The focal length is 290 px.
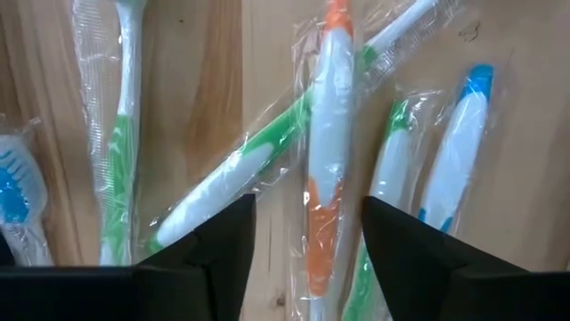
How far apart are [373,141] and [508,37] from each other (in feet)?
0.212

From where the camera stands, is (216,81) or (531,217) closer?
(216,81)

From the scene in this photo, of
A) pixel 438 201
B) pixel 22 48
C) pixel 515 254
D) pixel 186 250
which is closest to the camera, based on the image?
pixel 186 250

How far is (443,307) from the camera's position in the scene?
0.061 metres

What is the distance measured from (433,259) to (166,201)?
3.92 inches

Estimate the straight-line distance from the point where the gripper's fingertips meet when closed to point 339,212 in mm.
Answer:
12

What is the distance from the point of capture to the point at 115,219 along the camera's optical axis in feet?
0.370

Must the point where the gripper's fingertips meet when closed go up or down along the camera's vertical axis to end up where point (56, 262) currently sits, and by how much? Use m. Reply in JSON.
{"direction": "down", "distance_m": 0.024}

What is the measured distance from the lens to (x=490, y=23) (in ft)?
0.355

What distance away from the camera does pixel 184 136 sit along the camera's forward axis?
0.112 meters

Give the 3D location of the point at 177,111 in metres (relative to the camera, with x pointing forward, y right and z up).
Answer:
(0.109, -0.041, 0.019)

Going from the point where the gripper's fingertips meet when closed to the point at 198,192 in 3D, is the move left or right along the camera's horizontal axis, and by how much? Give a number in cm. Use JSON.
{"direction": "left", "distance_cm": 4.5}

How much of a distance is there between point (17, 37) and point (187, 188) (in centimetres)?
7.6

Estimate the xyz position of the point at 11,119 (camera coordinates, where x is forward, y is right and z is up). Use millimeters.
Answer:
(104, -101, 16)

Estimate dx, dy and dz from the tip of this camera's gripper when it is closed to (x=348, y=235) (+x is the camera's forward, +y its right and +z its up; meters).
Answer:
(0.022, 0.018, -0.014)

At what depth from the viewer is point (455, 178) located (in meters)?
0.118

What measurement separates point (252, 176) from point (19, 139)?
0.285ft

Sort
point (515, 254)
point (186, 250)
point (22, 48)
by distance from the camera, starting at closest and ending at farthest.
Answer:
point (186, 250)
point (22, 48)
point (515, 254)

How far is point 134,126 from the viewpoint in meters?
0.106

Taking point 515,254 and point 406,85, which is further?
point 515,254

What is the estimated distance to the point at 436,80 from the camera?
0.372ft

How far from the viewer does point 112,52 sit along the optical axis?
100mm

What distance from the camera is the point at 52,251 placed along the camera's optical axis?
0.121m

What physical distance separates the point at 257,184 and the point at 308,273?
0.048 m

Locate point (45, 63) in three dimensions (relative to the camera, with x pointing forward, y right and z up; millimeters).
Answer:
(100, -84, 35)

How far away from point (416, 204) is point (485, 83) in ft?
0.181

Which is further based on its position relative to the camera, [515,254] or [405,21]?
[515,254]
